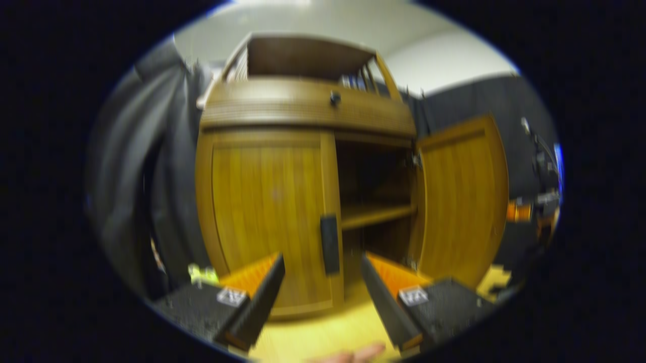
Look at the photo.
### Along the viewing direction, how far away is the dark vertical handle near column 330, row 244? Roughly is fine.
about 25 cm

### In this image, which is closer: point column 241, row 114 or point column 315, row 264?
point column 241, row 114

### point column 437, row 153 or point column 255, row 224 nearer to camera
point column 255, row 224

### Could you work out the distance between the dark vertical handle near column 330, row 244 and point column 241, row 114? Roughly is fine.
about 30 cm

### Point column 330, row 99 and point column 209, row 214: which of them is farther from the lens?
point column 330, row 99

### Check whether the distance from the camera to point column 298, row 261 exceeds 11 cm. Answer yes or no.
yes

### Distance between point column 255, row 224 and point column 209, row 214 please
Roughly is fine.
about 8 cm

